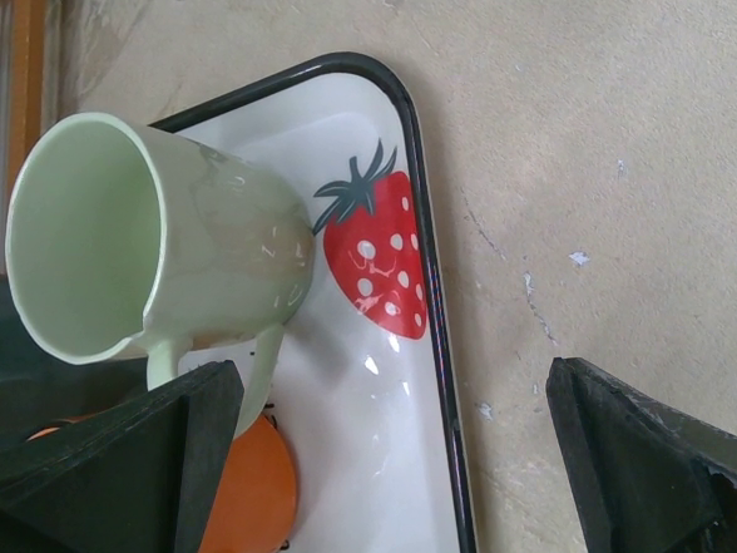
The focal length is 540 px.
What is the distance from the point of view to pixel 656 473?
0.08m

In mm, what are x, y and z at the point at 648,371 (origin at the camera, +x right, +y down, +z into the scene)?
(101, 34, 183)

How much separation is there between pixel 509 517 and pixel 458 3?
21.3 cm

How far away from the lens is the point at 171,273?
7.02 inches

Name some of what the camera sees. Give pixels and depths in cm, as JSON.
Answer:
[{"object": "strawberry-print tray", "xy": [416, 138], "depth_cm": 21.5}]

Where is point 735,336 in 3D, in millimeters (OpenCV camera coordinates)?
(124, 20, 170)

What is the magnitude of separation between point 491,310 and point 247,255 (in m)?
0.10

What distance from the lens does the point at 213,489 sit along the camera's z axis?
136mm

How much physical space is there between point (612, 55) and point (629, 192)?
0.173ft

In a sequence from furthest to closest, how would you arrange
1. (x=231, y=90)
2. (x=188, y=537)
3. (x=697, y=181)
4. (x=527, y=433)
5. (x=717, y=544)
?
(x=231, y=90)
(x=527, y=433)
(x=697, y=181)
(x=188, y=537)
(x=717, y=544)

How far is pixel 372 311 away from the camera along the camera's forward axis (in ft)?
0.78

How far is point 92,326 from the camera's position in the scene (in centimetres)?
21.8

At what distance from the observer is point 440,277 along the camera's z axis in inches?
8.22

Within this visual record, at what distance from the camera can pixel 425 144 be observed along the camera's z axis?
0.23m

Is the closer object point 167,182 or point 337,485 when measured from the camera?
point 167,182

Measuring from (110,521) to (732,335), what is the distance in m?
0.18

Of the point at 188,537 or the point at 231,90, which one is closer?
the point at 188,537

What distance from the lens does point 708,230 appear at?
175mm
